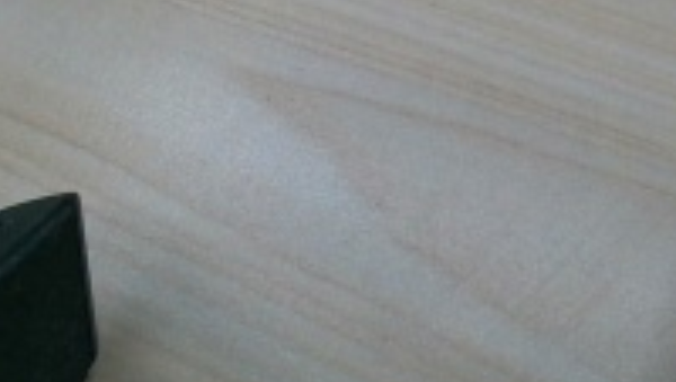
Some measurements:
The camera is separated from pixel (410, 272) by 129 mm.
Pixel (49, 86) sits 152 mm from the camera.
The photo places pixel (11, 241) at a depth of 81 mm.
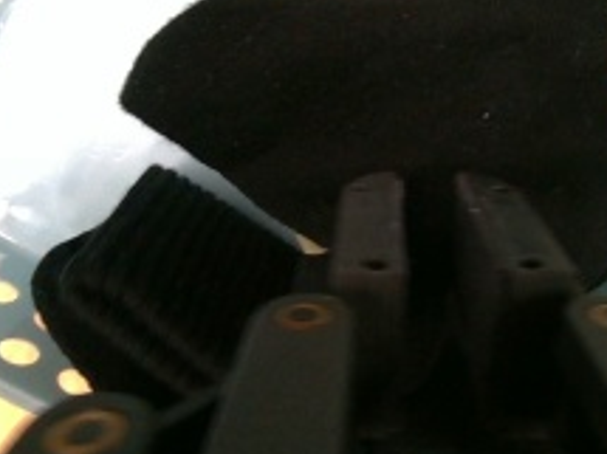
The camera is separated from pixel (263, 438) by 57 mm.
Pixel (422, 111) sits 121 mm from the camera.
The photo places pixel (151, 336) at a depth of 123 mm.
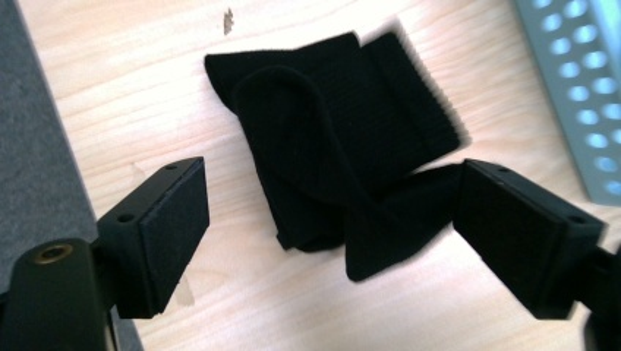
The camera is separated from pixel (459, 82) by 206 mm.
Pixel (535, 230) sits 72 mm from the camera.
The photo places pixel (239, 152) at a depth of 193 mm.
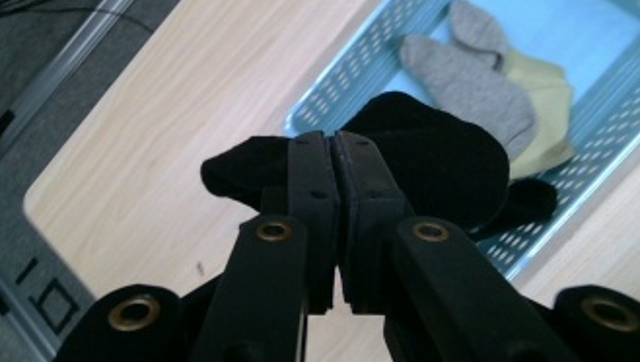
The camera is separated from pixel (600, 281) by 385 mm.
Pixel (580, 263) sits 388 mm from the camera.
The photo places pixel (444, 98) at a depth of 377 mm.
